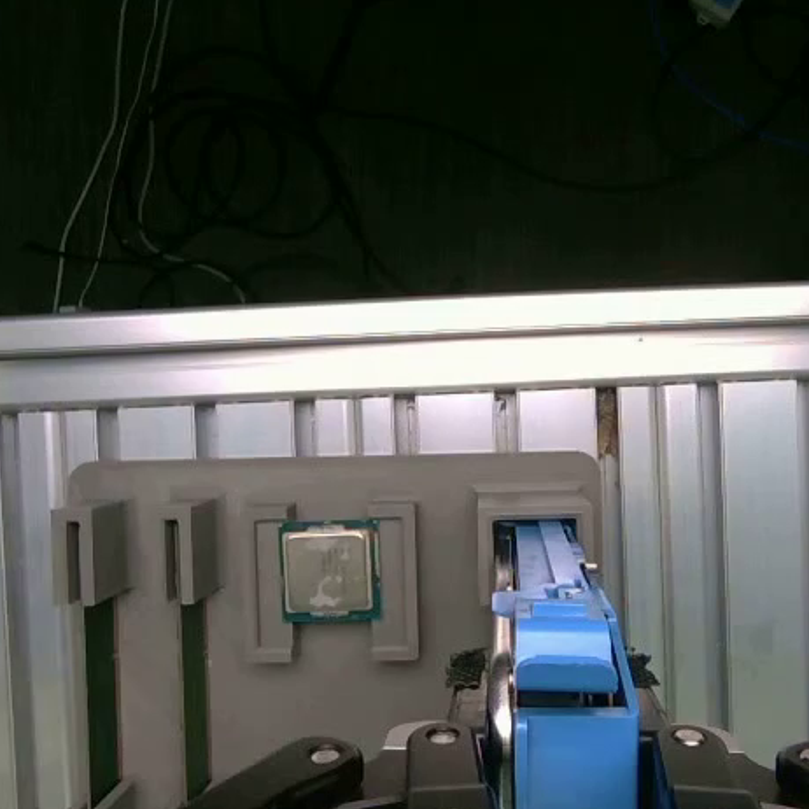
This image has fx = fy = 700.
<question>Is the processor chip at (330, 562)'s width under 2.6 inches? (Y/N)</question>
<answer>Y</answer>
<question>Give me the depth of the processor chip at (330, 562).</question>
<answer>I'd say 10.0 inches.</answer>
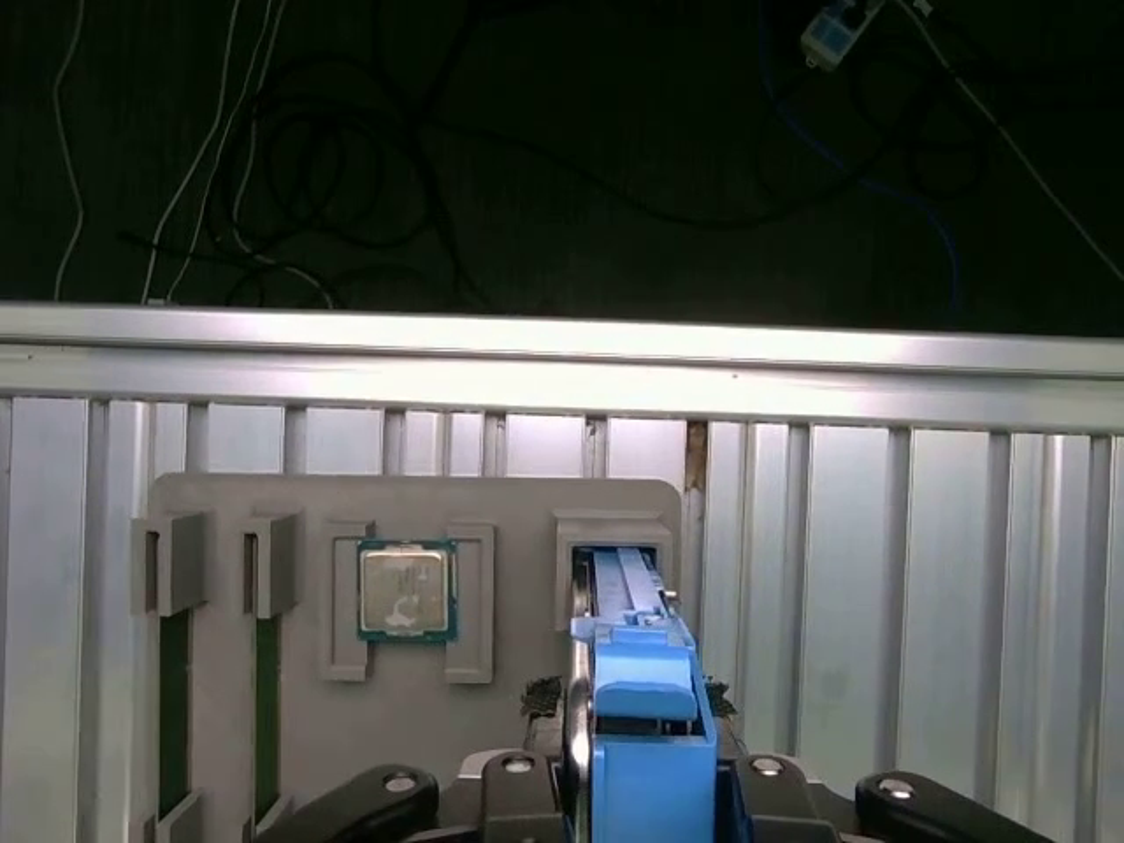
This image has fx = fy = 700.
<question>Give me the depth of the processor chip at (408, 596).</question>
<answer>I'd say 10.0 inches.</answer>
